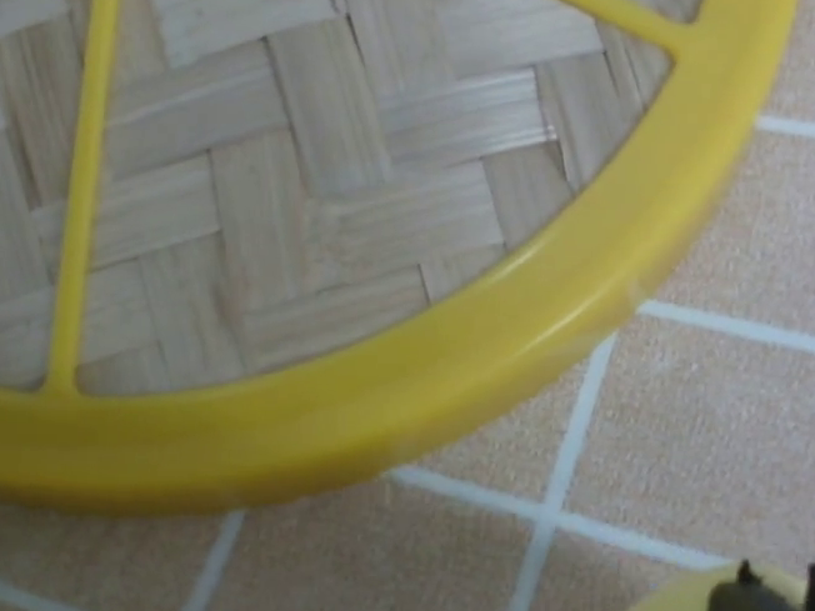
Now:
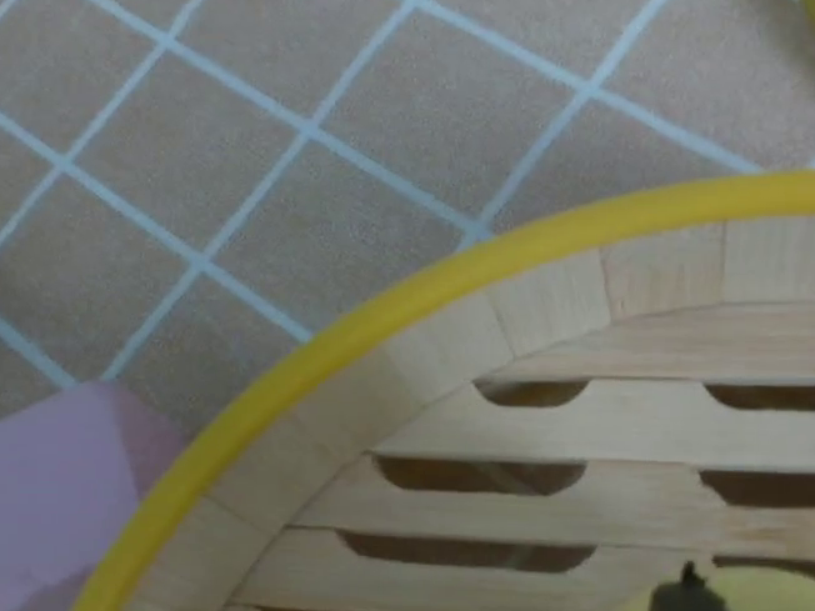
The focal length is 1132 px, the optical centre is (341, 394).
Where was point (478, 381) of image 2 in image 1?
out of view
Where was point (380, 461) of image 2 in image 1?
out of view
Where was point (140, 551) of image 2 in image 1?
out of view
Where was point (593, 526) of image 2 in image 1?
out of view
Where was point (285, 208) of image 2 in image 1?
out of view
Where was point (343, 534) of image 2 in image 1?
out of view
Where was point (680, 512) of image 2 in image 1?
out of view
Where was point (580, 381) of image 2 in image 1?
out of view
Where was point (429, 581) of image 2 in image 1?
out of view
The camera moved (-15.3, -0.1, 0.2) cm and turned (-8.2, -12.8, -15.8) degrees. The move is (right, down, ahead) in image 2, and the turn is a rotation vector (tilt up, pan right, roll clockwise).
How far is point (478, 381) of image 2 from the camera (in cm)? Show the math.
Match in image 1: out of view, so can't triangulate
Depth by eye ≈ 19.5 cm
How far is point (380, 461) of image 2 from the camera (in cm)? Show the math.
Match in image 1: out of view, so can't triangulate
Depth by eye ≈ 20.0 cm
